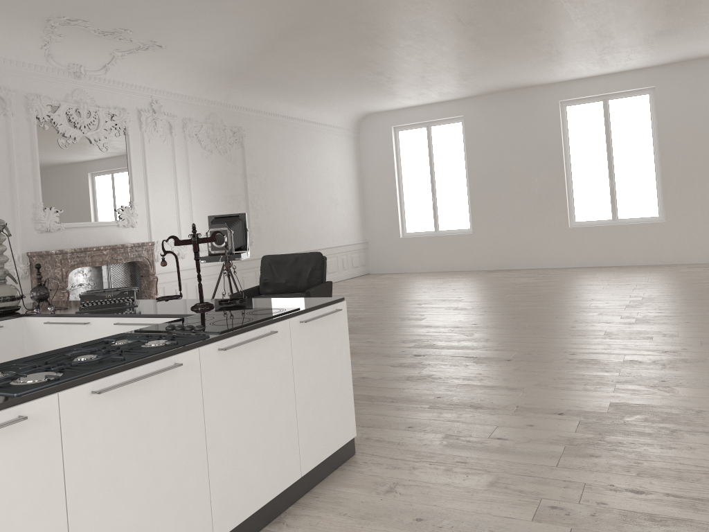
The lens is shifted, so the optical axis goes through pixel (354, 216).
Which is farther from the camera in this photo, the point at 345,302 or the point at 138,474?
the point at 345,302

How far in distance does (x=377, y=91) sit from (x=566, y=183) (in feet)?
14.2

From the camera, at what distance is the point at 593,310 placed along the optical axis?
24.3 feet

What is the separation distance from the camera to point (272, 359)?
281 centimetres

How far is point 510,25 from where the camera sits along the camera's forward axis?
843 centimetres

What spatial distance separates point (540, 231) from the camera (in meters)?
12.9

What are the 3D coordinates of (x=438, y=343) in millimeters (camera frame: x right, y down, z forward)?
(853, 1286, 6206)

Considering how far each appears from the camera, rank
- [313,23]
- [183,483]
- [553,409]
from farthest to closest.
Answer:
[313,23], [553,409], [183,483]

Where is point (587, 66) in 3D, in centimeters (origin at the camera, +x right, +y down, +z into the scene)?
(432, -279, 1136)

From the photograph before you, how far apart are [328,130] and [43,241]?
7.30 metres

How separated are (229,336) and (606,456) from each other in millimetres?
2058

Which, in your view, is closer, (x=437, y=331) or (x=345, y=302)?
(x=345, y=302)

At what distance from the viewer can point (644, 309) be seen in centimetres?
724

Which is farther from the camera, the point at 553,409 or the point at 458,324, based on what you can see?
the point at 458,324

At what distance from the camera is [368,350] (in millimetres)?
6170

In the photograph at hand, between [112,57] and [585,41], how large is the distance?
699cm

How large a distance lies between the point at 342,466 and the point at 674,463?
167 cm

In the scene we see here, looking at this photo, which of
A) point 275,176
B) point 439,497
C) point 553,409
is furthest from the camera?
point 275,176

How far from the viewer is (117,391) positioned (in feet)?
6.68

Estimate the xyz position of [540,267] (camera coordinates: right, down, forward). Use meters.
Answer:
(3.93, 1.06, 12.92)

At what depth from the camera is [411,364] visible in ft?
17.8

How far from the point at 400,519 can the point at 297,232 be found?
9615mm

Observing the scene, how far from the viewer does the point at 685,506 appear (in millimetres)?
2593
